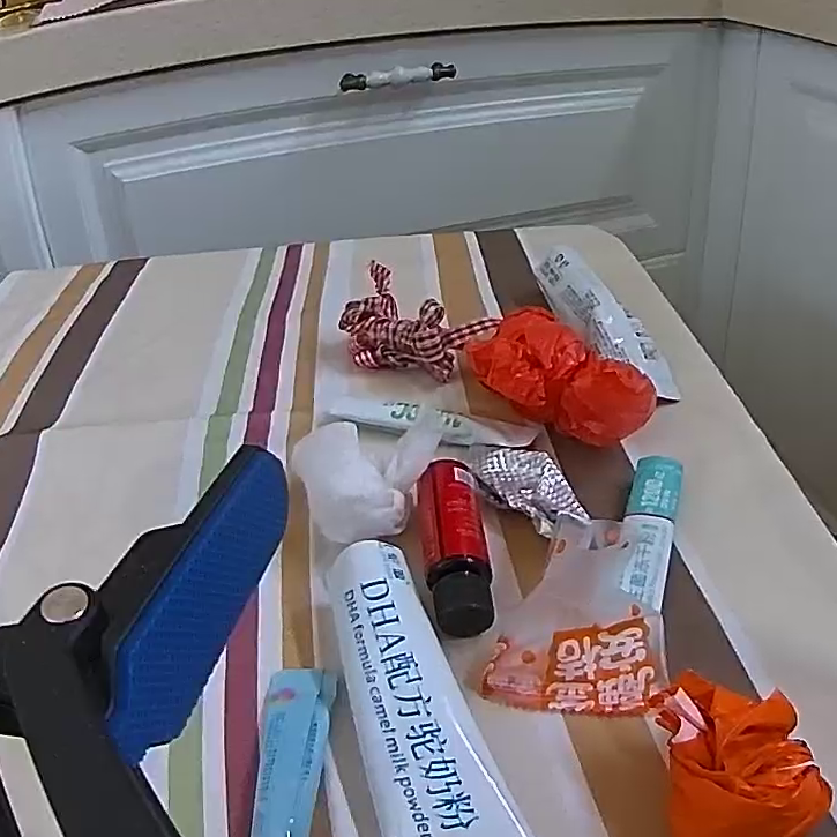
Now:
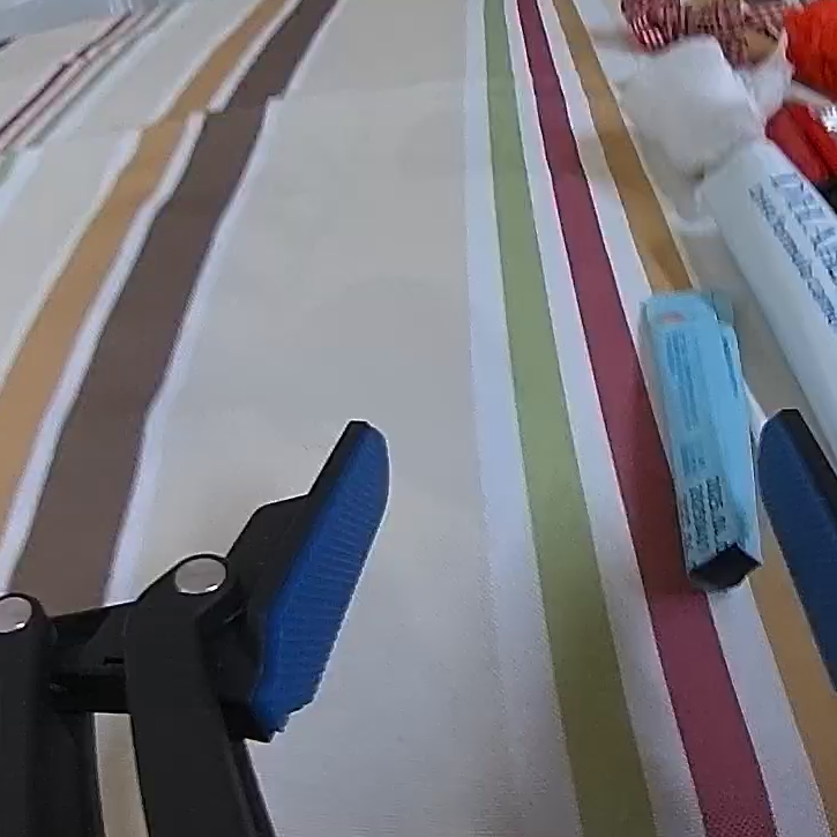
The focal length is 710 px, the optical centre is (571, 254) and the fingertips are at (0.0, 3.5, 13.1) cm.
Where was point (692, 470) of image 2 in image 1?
[256, 833]
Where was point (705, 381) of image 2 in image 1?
[280, 765]
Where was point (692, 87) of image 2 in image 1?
[323, 474]
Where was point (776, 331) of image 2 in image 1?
[354, 718]
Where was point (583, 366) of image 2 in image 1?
[218, 731]
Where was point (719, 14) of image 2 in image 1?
[421, 335]
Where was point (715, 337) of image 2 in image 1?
[306, 719]
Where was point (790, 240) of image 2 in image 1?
[363, 646]
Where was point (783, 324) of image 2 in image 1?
[356, 715]
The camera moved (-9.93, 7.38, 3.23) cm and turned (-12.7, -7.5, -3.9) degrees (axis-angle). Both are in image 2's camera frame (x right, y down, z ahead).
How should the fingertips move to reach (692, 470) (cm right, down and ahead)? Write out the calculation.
Same point in image 1: (256, 833)
Lens distortion: too large to triangulate
Estimated depth ≈ 13.8 cm
Right of the camera ≈ 2.5 cm
Down from the camera ≈ 4.4 cm
Offset = (right, down, depth) - fingertips = (2.5, 4.4, 13.8) - (0.0, 3.5, 13.1) = (2.5, 0.9, 0.7) cm
Is that point where the fingertips would close? maybe
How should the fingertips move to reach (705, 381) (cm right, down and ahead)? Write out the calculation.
Same point in image 1: (280, 765)
Lens distortion: too large to triangulate
Estimated depth ≈ 15.8 cm
Right of the camera = (x - centre x) * depth / focal length = (705 - 571) * 15.8 / 710 = 3.0 cm
Down from the camera = (y - centre y) * depth / focal length = (381 - 254) * 15.8 / 710 = 2.8 cm
Offset = (right, down, depth) - fingertips = (3.0, 2.8, 15.8) - (0.0, 3.5, 13.1) = (3.0, -0.7, 2.7) cm
Is that point where the fingertips would close? no
